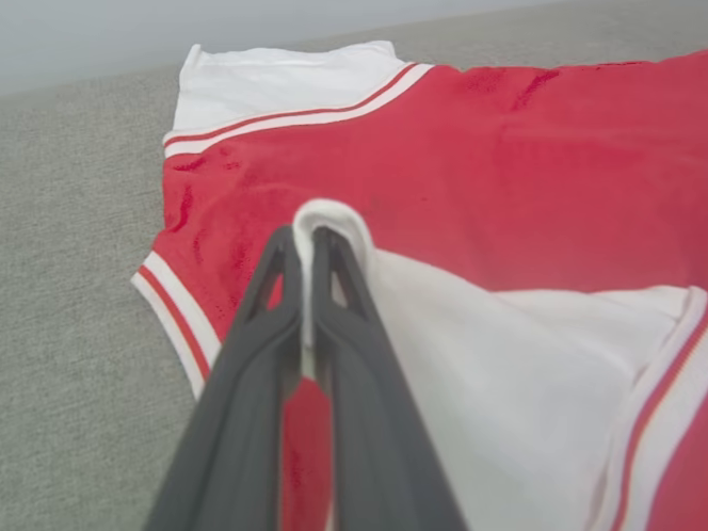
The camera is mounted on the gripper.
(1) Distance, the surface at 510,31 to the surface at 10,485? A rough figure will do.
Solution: Approx. 39 cm.
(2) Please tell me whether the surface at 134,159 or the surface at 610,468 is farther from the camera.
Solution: The surface at 134,159.
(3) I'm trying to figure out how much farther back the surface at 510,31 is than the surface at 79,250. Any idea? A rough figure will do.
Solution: Approx. 15 cm.
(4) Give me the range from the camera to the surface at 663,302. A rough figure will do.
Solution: Approx. 22 cm.
